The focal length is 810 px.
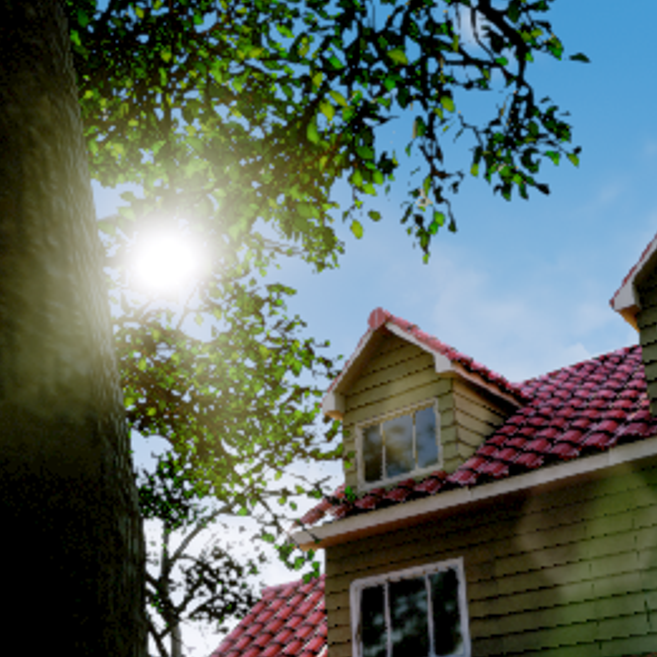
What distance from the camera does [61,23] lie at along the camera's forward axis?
214cm

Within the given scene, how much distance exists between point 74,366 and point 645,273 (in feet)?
31.1

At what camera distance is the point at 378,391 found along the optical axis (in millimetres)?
12575

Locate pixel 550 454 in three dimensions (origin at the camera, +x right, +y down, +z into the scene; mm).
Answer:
(2705, 1524, 9510)

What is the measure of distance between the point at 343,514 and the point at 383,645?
1.96m

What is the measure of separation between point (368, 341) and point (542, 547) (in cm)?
444

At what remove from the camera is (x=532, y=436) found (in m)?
11.0

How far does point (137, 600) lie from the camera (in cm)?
164

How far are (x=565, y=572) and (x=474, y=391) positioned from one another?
11.4 ft

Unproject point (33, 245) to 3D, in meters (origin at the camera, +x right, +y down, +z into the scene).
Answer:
(-0.54, -0.14, 1.73)

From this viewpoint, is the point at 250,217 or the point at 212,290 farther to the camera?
the point at 212,290

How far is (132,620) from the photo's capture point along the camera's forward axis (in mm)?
1598

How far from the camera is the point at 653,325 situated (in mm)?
9759

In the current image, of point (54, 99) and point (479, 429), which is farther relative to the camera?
point (479, 429)

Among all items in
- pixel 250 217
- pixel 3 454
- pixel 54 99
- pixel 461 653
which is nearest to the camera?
pixel 3 454

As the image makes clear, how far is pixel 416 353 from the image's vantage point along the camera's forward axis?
40.4ft

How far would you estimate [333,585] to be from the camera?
38.9ft

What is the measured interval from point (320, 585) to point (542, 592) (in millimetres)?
7956

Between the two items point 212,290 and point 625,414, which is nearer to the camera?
point 625,414

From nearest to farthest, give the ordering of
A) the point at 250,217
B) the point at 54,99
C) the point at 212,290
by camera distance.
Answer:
the point at 54,99
the point at 250,217
the point at 212,290

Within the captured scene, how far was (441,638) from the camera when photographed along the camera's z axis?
1033cm

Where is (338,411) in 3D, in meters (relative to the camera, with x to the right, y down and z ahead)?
(0.19, 1.32, 12.79)

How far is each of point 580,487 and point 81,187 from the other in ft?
29.0
